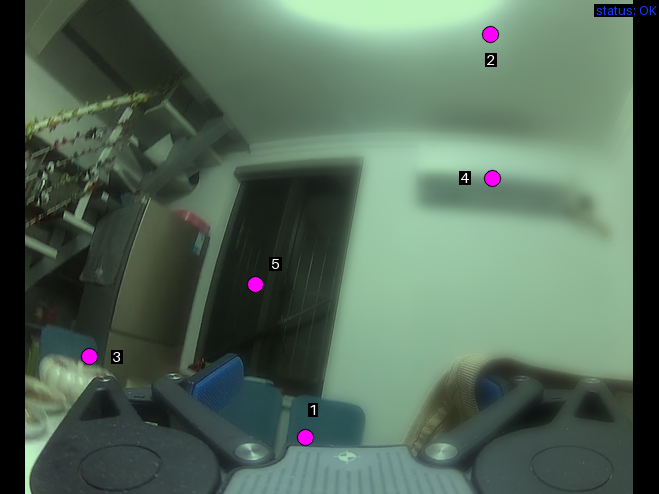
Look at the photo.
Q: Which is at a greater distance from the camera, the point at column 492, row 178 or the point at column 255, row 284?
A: the point at column 255, row 284
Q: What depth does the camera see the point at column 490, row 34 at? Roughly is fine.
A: 1.1 metres
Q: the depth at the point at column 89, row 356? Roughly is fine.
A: 1.3 metres
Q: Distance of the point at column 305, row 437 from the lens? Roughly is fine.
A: 1.4 metres
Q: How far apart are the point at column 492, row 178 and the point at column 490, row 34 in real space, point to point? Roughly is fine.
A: 0.7 metres
